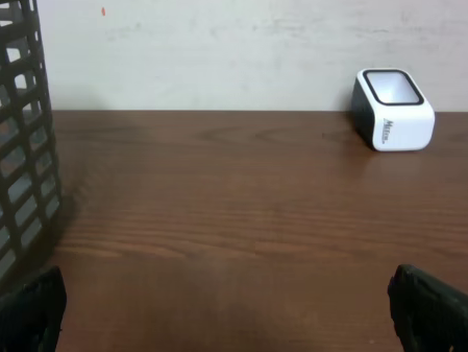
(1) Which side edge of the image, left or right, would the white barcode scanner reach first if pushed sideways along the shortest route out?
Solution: Right
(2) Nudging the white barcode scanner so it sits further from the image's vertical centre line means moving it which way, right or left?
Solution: Right
